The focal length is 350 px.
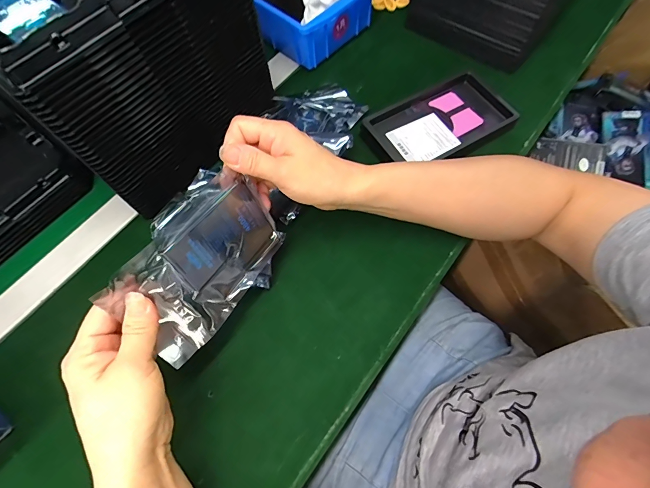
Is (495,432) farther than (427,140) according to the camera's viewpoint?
No

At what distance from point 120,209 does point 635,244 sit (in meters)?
0.471

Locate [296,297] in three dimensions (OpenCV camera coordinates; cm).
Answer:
(-2.8, 5.2, 33.7)

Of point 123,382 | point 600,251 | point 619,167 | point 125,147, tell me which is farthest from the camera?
point 619,167

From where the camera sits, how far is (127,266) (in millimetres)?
235

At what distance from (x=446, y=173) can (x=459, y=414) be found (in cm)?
25.4

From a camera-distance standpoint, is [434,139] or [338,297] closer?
[338,297]

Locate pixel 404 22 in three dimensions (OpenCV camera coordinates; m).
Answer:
(0.116, -0.322, 0.504)

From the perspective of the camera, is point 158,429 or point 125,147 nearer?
point 158,429

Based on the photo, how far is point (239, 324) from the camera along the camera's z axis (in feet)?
1.072

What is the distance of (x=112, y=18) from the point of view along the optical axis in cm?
24.7

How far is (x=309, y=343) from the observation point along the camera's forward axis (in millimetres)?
321

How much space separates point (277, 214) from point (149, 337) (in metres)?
0.180

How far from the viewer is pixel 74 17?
9.17 inches

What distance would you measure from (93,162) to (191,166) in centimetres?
9.6

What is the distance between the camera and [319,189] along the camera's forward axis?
0.279 m

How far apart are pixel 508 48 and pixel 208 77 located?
0.358 meters

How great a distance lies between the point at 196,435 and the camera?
0.977ft

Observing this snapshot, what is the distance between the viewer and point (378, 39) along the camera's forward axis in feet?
1.707

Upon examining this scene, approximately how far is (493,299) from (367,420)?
11.87 inches

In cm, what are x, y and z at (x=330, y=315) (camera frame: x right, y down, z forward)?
(0.6, 6.8, 33.1)

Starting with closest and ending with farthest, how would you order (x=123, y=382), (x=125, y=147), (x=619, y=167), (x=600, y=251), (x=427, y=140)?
(x=123, y=382) < (x=600, y=251) < (x=125, y=147) < (x=427, y=140) < (x=619, y=167)

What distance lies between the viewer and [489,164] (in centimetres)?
32.3
